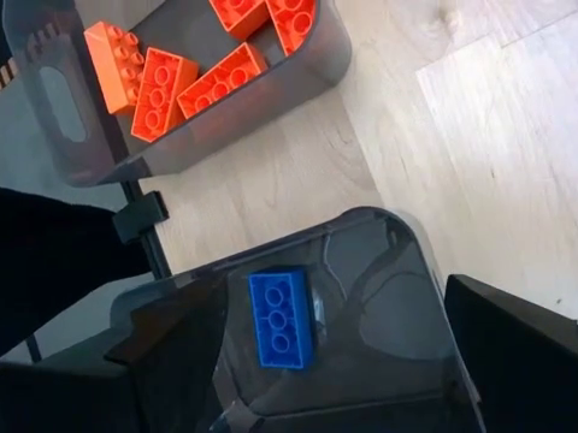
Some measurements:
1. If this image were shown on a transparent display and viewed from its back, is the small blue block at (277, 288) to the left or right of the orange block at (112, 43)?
left
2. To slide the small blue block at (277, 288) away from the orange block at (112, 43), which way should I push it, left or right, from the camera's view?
right
